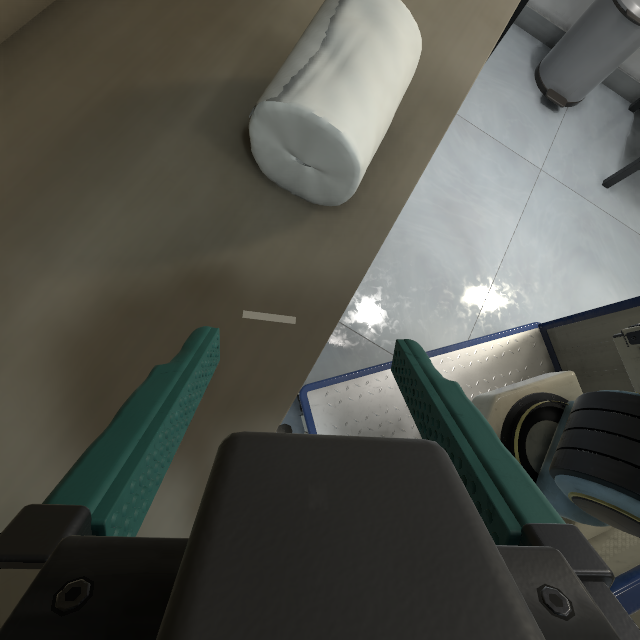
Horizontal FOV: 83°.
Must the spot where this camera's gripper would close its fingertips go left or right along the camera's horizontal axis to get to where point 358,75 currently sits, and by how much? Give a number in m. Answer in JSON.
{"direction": "right", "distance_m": 0.028}

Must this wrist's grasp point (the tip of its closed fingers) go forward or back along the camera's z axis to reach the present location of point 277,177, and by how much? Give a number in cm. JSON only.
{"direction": "forward", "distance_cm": 8.9}

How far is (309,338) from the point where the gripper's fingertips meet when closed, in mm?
79

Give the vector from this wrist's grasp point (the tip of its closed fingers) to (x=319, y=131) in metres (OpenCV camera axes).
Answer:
(0.005, -0.120, 0.035)

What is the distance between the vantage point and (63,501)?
0.235 feet

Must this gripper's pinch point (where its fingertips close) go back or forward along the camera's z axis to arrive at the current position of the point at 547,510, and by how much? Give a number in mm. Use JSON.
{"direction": "back", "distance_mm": 88}

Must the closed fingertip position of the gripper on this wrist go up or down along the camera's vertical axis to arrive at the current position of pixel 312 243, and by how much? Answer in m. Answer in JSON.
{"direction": "up", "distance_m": 0.070}

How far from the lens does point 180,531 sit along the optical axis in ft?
0.675

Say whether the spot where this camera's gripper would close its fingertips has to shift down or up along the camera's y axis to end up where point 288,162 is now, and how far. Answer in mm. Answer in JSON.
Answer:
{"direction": "up", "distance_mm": 119}

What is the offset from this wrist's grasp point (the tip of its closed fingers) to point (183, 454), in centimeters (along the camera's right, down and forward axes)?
(-7.6, 6.7, 4.7)

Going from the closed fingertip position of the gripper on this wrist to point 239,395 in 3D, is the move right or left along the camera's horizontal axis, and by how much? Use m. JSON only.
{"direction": "left", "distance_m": 0.046}

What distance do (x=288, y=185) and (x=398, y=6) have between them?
12.9 cm

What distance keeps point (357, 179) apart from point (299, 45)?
86 millimetres

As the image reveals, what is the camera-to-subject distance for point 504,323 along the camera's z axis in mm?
1241

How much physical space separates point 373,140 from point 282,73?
0.065 meters

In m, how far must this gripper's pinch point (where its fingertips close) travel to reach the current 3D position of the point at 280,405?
0.080

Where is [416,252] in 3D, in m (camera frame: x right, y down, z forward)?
(0.333, -0.233, 1.236)

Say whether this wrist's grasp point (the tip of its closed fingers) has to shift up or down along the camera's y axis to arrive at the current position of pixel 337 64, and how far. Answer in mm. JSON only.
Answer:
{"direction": "up", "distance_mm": 164}

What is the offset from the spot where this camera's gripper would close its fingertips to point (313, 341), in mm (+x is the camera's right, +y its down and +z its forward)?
(1, 1, 79)

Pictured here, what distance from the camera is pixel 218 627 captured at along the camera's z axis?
0.089 ft
